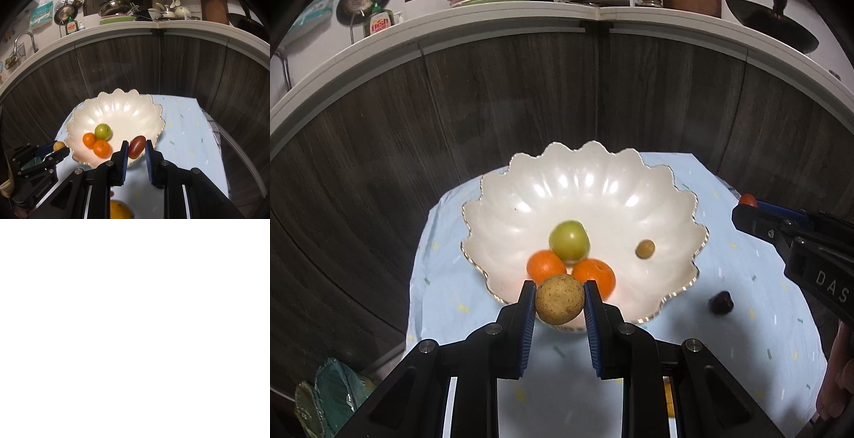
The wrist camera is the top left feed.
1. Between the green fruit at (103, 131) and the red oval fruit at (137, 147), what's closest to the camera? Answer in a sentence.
Comparing how far the green fruit at (103, 131) and the red oval fruit at (137, 147) are from the camera, the nearer is the red oval fruit.
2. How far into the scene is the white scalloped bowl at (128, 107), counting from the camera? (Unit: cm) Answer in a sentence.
In this image, the depth of the white scalloped bowl at (128, 107) is roughly 36.1 cm.
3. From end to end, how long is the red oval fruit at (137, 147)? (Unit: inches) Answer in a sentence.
The length of the red oval fruit at (137, 147) is about 1.2 in.
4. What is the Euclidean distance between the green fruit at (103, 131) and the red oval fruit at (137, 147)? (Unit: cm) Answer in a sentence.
The red oval fruit at (137, 147) lies at a distance from the green fruit at (103, 131) of about 17.8 cm.
